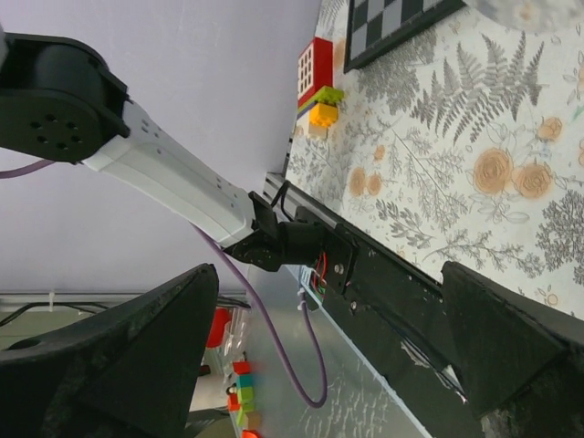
Taking depth into account, the surface at (x=57, y=340) and the surface at (x=398, y=363) are 382 millimeters apart.
The distance from the camera to the surface at (x=11, y=293) is 756 millimeters.
The distance from the camera to the surface at (x=9, y=325) is 768 millimeters.
Of the surface at (x=26, y=297) and the surface at (x=398, y=363), the one sitting further away is the surface at (x=26, y=297).
